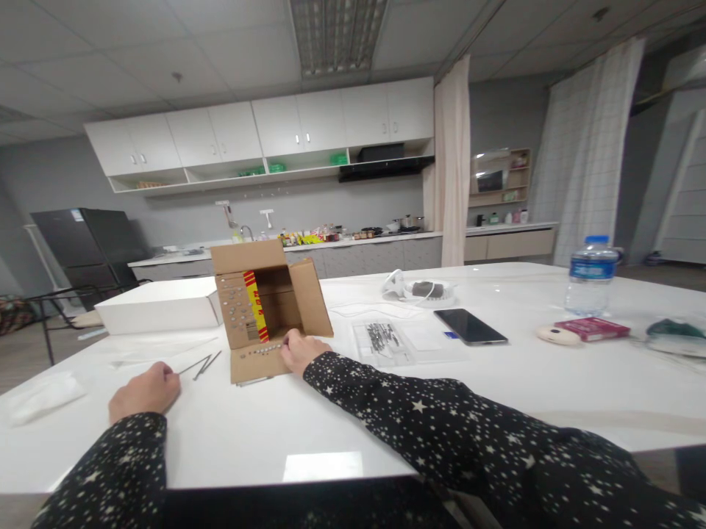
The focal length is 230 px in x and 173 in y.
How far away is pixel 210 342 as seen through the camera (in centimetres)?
54.0

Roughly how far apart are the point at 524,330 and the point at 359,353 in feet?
1.160

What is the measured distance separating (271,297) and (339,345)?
0.260m

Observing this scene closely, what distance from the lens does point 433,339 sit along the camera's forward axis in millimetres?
506

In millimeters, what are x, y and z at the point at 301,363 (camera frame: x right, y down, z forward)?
(-86, 221, 375)

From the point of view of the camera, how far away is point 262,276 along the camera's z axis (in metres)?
0.589

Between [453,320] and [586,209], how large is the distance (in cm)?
291.3

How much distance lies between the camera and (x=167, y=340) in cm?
57.4

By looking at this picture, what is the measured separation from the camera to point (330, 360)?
0.362 meters

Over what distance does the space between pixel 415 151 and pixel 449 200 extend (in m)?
0.766

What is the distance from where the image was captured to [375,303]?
0.736 metres

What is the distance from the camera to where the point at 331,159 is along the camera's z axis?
7.740 ft

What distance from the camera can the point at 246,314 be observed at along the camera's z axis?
447 mm

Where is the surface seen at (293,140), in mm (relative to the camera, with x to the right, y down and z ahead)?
(-561, -1541, 2141)

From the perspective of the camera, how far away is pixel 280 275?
1.950 ft

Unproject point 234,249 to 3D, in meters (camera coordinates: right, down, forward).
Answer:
(-0.242, -0.041, 0.444)
